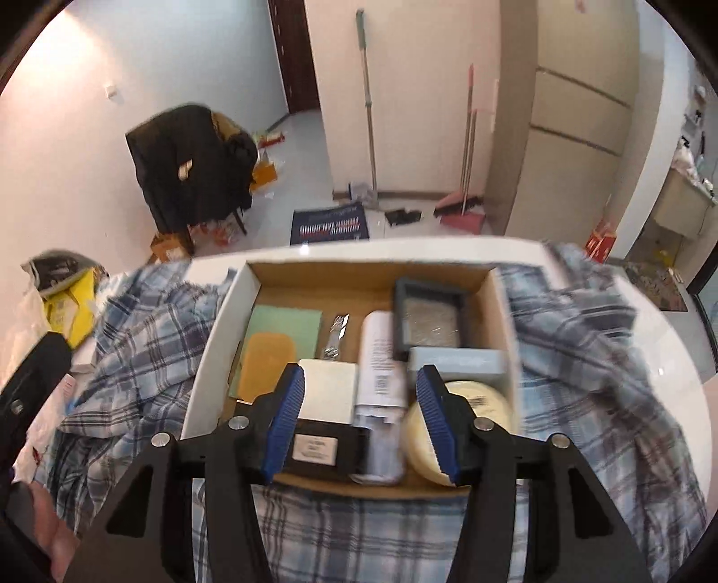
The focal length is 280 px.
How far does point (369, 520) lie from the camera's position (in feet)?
0.491

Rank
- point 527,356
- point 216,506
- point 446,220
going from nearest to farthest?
point 216,506, point 527,356, point 446,220

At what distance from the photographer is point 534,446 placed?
0.060 metres

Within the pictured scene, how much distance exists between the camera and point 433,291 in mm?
234

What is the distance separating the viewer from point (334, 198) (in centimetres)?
171.2

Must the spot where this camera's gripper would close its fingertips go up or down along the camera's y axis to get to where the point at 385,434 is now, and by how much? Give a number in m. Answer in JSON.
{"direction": "down", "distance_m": 0.061}

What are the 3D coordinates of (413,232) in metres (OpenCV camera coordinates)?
(0.299, -0.357, 1.432)

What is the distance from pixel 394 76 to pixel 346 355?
1.415 metres

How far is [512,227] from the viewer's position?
1.138m

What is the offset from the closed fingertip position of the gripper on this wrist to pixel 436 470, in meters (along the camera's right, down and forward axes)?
(0.045, 0.064, 0.005)

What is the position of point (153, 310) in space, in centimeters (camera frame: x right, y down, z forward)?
(-24.7, 1.3, 26.7)

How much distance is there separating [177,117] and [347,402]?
1388 millimetres

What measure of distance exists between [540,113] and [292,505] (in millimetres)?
1236

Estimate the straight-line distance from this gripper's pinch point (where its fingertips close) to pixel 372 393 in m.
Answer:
0.077

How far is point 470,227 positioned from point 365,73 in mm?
992

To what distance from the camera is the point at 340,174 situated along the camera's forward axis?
5.146 ft

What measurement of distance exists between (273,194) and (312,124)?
1.784 m

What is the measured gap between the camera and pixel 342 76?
41.89 inches

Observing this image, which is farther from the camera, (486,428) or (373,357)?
(373,357)

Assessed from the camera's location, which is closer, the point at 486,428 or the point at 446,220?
the point at 486,428

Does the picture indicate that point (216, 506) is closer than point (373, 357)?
Yes

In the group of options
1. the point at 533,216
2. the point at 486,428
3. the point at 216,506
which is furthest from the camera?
the point at 533,216

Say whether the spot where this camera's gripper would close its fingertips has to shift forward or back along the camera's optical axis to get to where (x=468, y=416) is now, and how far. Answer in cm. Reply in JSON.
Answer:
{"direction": "back", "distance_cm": 5.4}

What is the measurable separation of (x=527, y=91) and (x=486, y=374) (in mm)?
1144

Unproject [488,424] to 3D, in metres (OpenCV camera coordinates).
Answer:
(0.039, 0.037, 0.069)

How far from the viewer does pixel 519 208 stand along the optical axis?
1046mm

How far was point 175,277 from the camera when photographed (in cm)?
32.5
